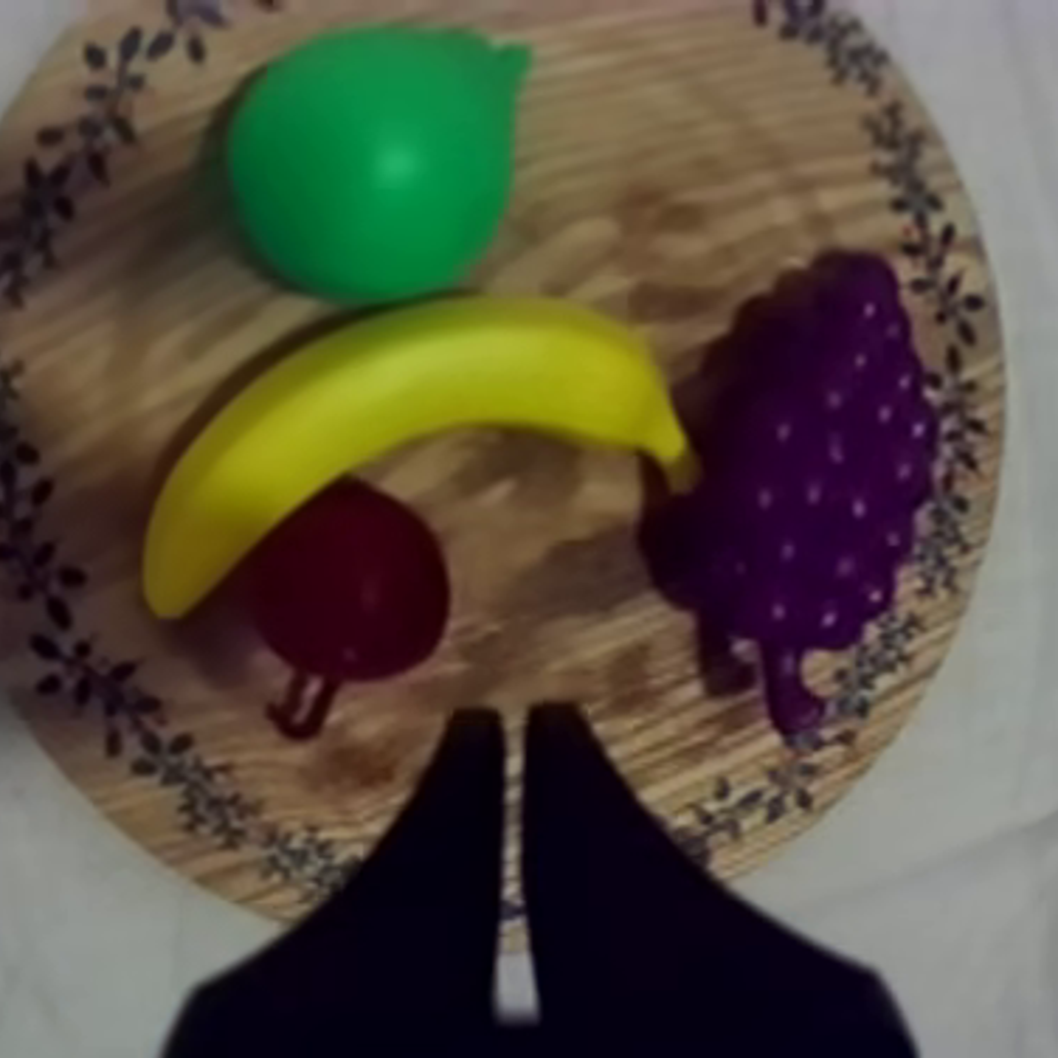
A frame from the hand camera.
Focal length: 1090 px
The red fruit is roughly 5.0 cm across.
Relative to the camera, the red fruit sits at a depth of 26.3 cm.
The camera depth at the banana is 26.3 cm.
